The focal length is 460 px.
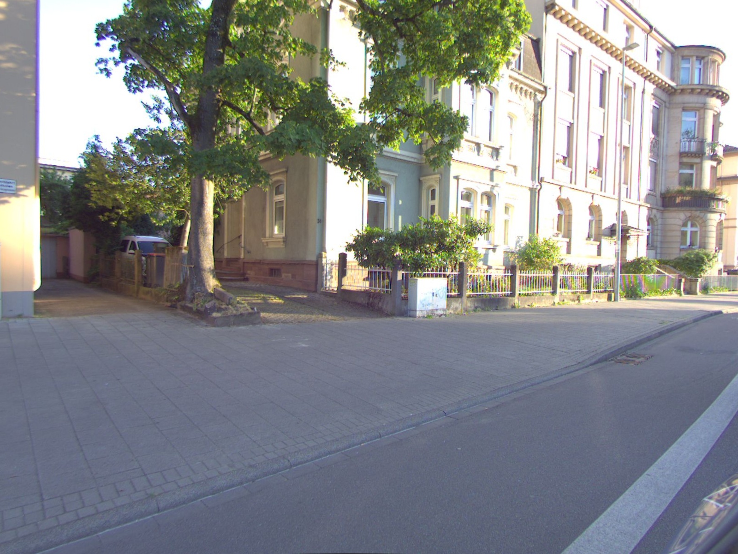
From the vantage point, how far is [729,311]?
17.7 metres

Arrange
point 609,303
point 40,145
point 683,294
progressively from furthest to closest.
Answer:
point 683,294, point 609,303, point 40,145

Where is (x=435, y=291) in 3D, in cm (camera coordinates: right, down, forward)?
(170, 35, 1185)

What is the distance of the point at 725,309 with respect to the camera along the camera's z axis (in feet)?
57.6

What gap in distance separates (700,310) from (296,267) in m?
13.9

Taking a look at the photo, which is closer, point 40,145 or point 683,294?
point 40,145

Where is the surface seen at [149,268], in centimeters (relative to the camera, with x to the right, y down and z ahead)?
(-657, -23, 1344)

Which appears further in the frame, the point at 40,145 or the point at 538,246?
the point at 538,246

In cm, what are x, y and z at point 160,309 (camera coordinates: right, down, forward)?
(-464, 69, 1000)

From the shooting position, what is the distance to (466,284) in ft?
48.8

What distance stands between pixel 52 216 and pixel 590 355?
36902mm

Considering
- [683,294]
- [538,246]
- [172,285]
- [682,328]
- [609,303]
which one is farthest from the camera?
[683,294]

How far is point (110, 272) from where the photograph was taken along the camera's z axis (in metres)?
17.1

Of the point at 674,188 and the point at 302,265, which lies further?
the point at 674,188

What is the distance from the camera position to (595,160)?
26.3 metres

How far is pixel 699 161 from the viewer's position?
3312cm

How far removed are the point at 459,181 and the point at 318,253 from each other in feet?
19.5

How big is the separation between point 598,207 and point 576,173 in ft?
11.2

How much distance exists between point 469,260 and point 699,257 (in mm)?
20383

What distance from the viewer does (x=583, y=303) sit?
1667cm

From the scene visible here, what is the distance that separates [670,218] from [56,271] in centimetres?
3931

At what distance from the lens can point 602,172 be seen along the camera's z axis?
26.9 m

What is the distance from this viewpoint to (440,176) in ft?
53.8
